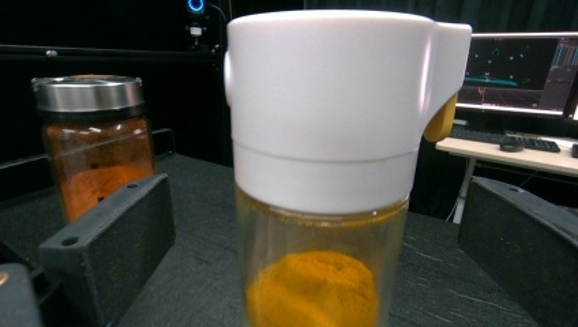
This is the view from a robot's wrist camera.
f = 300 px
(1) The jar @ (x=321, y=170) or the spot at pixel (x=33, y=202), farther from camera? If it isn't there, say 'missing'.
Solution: the spot at pixel (x=33, y=202)
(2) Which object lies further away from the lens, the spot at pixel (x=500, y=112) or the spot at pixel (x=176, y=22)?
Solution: the spot at pixel (x=500, y=112)
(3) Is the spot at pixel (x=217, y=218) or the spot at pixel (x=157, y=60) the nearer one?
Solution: the spot at pixel (x=217, y=218)
